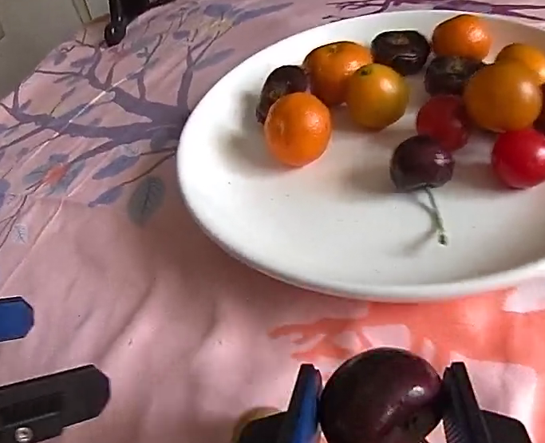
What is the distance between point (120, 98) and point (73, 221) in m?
0.163

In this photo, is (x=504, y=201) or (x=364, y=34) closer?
(x=504, y=201)

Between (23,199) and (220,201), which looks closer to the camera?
(220,201)

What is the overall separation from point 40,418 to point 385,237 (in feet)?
0.528

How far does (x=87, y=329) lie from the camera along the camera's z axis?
0.777ft

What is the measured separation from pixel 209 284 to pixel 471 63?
19.8cm

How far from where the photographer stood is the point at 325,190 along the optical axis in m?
0.252

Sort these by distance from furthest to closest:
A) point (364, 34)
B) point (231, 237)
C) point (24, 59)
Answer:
point (24, 59)
point (364, 34)
point (231, 237)

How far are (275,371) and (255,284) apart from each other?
0.155ft

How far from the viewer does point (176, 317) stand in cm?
22.6

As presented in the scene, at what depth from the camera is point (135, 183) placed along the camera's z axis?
0.315m

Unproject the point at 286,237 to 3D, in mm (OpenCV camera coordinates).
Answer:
(6, 7, 233)

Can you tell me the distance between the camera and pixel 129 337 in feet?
0.738

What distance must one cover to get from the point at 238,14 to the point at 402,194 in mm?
343

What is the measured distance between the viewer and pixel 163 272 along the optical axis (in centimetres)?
24.9

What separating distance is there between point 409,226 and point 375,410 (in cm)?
12.8

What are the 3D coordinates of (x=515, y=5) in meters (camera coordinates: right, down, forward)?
(0.211, -0.204, 0.380)

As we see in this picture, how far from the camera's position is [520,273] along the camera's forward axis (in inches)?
5.95

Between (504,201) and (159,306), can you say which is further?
(159,306)

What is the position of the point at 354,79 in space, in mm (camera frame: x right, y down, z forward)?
(43, -79, 263)

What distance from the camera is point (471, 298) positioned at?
0.190m

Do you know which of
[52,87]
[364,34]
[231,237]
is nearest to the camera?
[231,237]

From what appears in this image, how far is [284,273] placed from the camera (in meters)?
0.181
